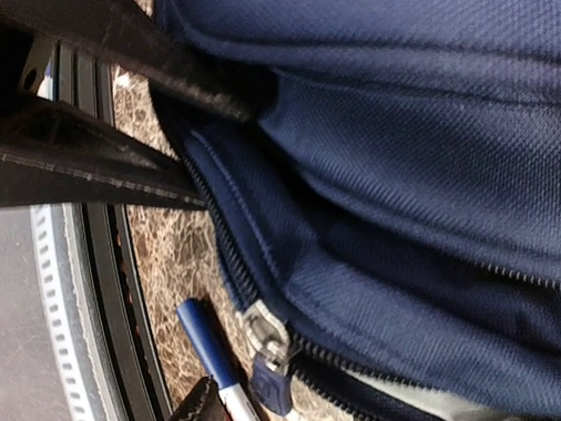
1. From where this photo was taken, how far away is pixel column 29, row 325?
Around 0.27 m.
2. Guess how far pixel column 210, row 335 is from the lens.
Approximately 0.15 m.
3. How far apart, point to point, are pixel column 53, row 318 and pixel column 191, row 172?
Approximately 0.22 m.
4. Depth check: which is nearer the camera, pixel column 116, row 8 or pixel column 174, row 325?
That's pixel column 116, row 8.
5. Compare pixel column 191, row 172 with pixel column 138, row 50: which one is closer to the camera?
Looks like pixel column 138, row 50.
